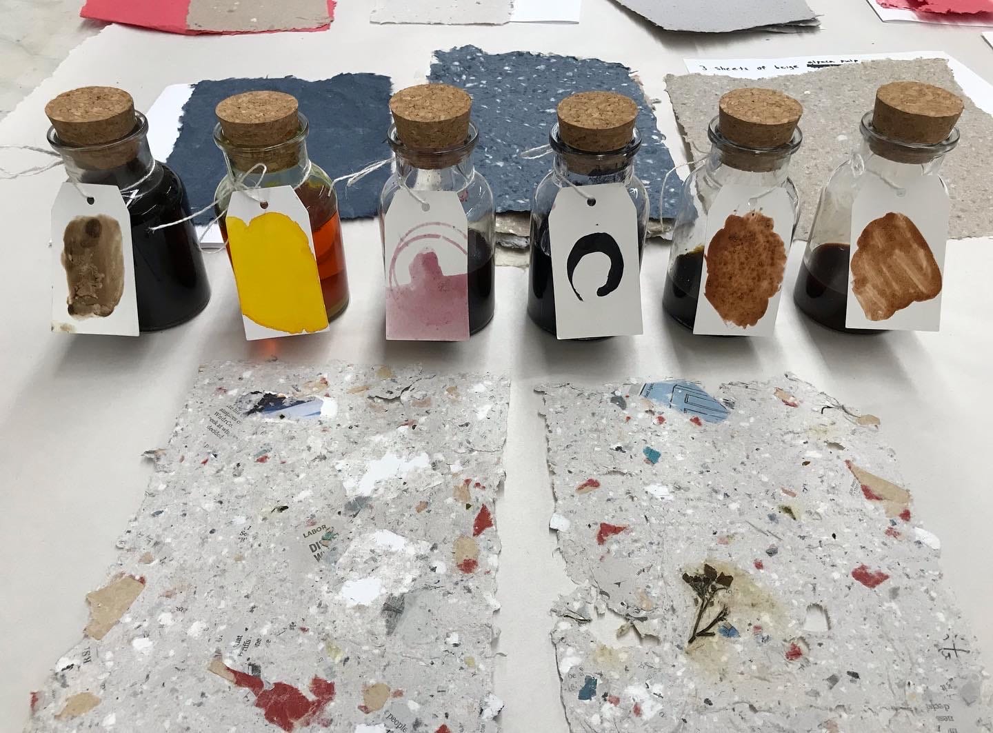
Q1. What's the as-the-crow-flies distance from the dark ink bottle at [144, 194] to the tag with brown blot at [897, 256], in millimeters? Leave out the unit.
A1. 320

Q2. So how long's the glass bottle with cork stopper at [887, 161], in millimeters? Leave out the unit.
A2. 110

Q3. Test: the white paper tag at [596, 263] width greater than 16 mm?
A3. Yes

Q4. What size is the tag with brown blot at [897, 256] along its longest edge, in millimeters? Leave out the unit.
A4. 64

